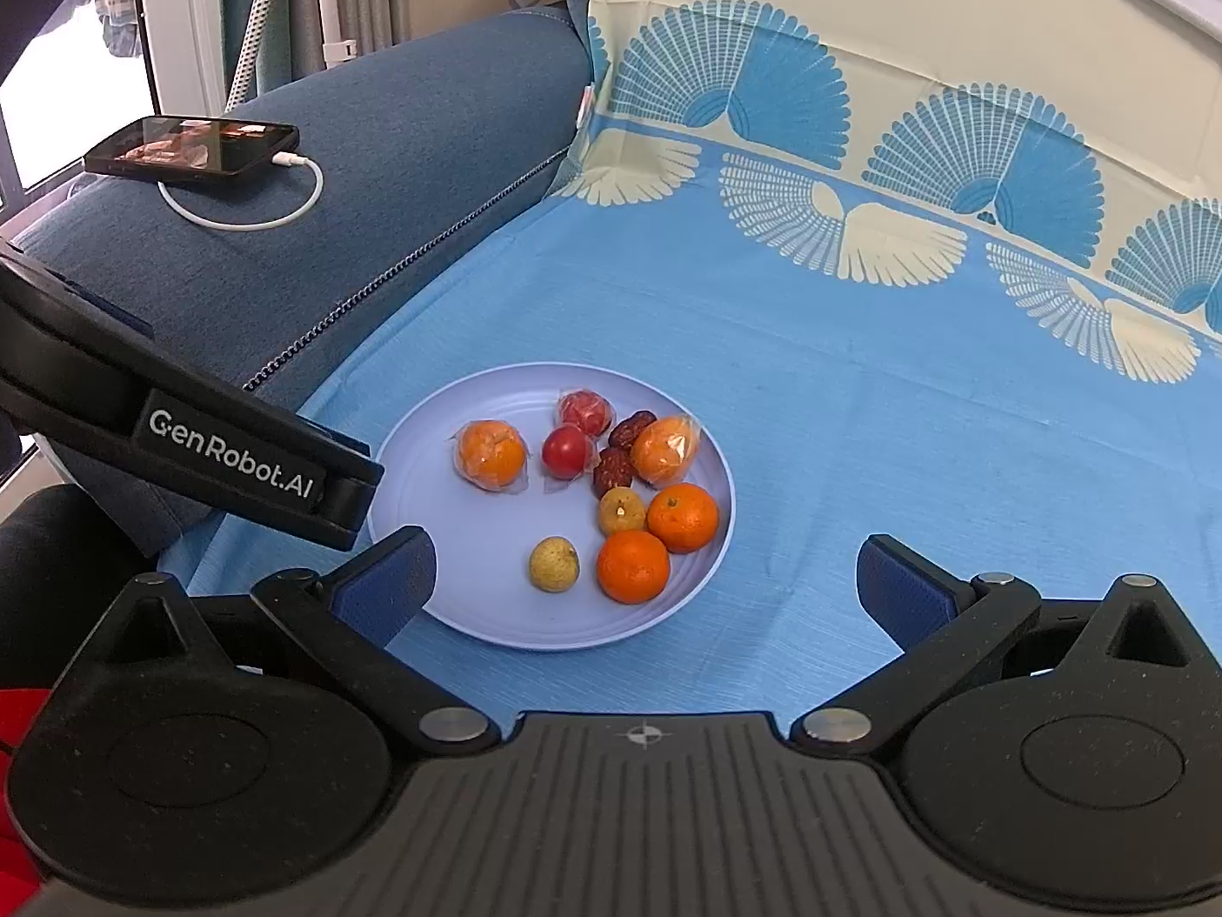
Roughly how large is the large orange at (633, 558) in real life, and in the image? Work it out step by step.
True size ≈ 3.6 cm
Endpoints: (633, 531), (633, 604)
Apparent size = 604 - 531 = 73 px
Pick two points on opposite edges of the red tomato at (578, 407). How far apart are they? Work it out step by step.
True size ≈ 3.3 cm
Endpoints: (560, 399), (610, 423)
Apparent size = √((610 - 560)² + (423 - 399)²) = 55 px
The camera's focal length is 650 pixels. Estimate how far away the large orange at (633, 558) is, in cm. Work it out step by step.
Depth = focal length × true size / apparent size = 650 × 3.6 / 73 = 32.1 cm
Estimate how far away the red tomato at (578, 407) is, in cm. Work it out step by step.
Depth = focal length × true size / apparent size = 650 × 3.3 / 55 = 39.0 cm
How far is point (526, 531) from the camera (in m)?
0.335
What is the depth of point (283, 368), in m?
0.358
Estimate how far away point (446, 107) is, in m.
0.478
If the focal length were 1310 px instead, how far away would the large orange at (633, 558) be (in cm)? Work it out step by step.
Depth = focal length × true size / apparent size = 1310 × 3.6 / 73 = 64.6 cm
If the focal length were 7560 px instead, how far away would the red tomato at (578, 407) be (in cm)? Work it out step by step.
Depth = focal length × true size / apparent size = 7560 × 3.3 / 55 = 453.6 cm
